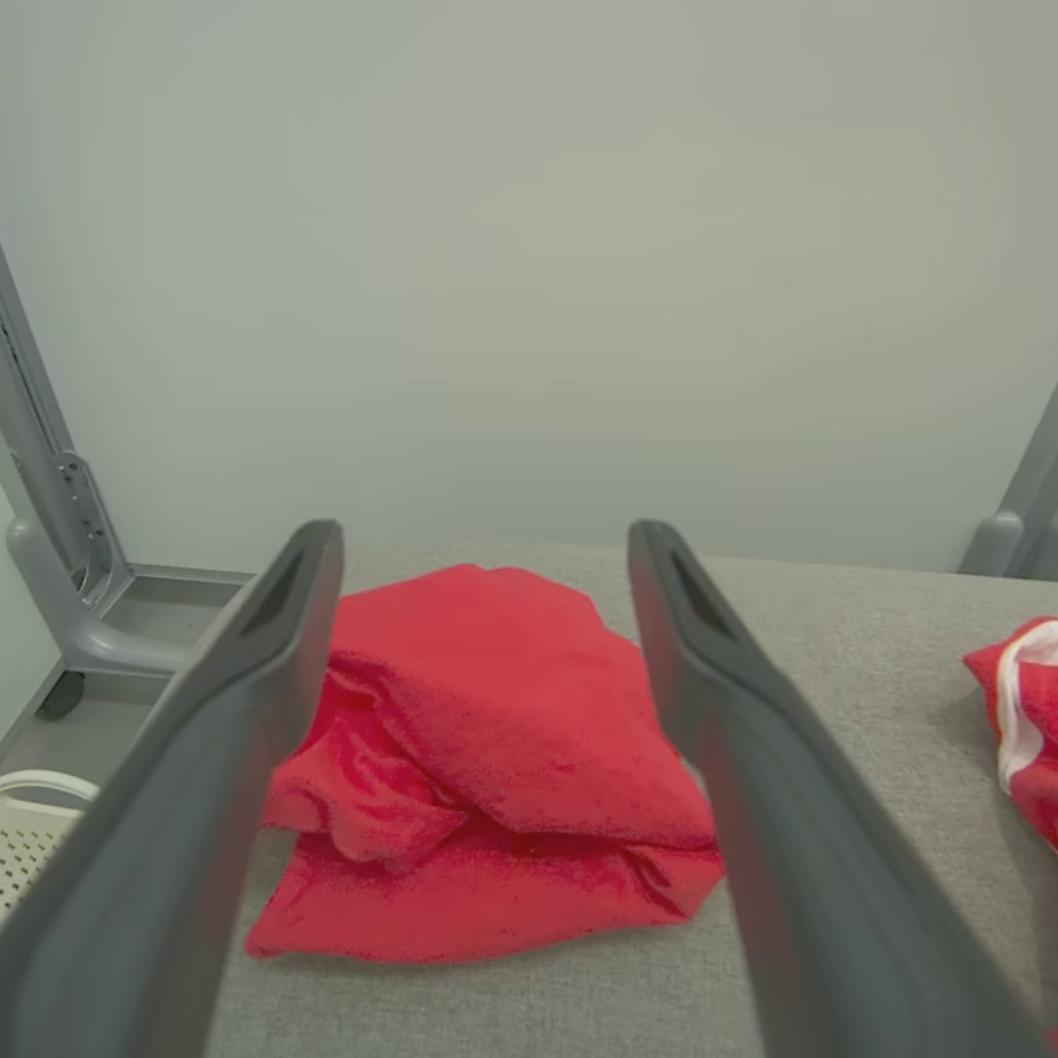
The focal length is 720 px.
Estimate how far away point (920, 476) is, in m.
0.648
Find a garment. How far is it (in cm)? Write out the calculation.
Pixel: (488, 795)
Edges: (423, 577), (493, 956)
Span in pixels = sqrt((493 - 423)^2 + (956 - 577)^2) = 385 px
Real span: about 13.2 cm
Distance = focal length * real span / span in pixels = 720 * 13.2 / 385 = 24.7 cm
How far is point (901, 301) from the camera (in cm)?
57.0
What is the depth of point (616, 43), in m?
0.510
